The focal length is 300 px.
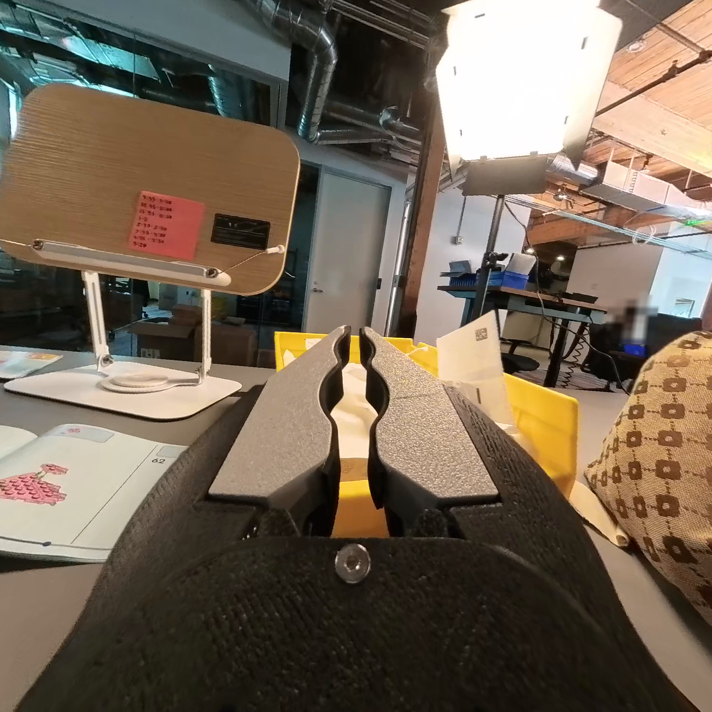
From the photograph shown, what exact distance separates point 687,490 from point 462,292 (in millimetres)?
2269

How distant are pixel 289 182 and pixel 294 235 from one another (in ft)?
13.014

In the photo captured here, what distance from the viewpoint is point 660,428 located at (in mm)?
223

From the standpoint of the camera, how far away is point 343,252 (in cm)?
407.2

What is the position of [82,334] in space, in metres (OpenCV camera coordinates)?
(-3.073, -0.244, 3.356)

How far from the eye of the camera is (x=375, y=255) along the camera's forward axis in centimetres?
419.6

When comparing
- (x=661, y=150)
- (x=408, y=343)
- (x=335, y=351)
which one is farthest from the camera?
(x=661, y=150)

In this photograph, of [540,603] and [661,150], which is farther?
[661,150]

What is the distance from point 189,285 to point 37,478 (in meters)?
0.239

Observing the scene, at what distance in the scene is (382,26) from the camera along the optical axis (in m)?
2.239

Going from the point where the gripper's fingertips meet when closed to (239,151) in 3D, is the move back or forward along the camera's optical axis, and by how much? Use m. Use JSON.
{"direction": "forward", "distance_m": 0.243}

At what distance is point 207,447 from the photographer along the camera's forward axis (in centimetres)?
7.6

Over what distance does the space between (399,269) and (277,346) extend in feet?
14.028

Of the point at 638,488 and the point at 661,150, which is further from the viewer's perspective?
the point at 661,150

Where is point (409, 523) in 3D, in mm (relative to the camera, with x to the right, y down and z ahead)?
(13, 41, 72)

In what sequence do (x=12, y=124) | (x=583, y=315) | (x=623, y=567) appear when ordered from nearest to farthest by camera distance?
1. (x=623, y=567)
2. (x=583, y=315)
3. (x=12, y=124)

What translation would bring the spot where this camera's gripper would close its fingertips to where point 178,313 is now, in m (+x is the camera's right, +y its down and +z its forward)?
(-1.752, -0.406, 2.796)

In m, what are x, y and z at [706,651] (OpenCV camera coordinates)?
(0.183, 0.154, 0.156)

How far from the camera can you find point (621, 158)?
4240mm

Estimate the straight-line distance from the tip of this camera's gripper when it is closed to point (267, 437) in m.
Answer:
0.086

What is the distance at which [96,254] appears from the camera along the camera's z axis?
347 millimetres

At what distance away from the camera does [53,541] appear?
0.165 metres

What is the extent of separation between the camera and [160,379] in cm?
42.0

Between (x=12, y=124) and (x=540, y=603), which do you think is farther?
(x=12, y=124)

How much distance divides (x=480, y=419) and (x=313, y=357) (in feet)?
0.195

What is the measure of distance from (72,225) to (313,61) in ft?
9.569

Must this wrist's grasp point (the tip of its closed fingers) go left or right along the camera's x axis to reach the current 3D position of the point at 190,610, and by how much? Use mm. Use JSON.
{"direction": "left", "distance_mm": 25}
